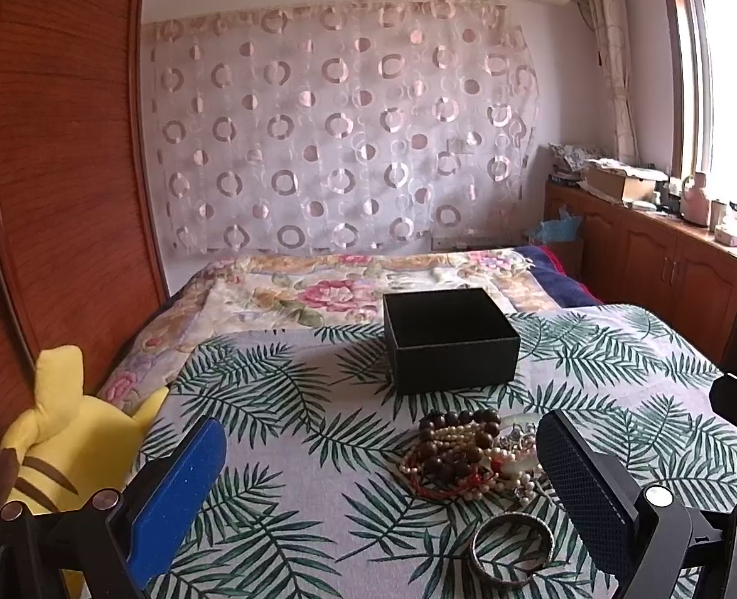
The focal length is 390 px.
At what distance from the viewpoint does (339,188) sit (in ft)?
7.03

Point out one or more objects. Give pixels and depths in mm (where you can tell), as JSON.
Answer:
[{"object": "metal bangle", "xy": [511, 549]}, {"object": "open black box", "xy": [448, 338]}, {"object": "bed", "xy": [268, 508], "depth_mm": 259}, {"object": "yellow plush toy", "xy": [49, 458]}]

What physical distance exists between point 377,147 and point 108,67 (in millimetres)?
1513

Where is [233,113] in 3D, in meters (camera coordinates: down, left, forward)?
(-1.047, 0.766, 1.902)

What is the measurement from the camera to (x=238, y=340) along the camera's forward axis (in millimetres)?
496

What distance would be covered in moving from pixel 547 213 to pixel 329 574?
2427 mm

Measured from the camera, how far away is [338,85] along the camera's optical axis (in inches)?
74.82

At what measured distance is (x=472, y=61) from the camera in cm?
186.8

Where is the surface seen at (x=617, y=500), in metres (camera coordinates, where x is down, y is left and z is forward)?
(0.043, -0.053, 0.062)

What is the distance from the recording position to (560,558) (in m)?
0.20

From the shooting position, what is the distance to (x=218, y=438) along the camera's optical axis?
107 mm

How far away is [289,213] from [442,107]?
1079 millimetres

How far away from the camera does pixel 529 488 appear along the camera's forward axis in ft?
0.82

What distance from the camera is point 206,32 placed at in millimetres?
1678

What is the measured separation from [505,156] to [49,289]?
227.2 centimetres

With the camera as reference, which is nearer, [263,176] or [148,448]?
[148,448]

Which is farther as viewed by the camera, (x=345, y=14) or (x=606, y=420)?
(x=345, y=14)

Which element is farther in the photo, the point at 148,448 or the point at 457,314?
the point at 457,314
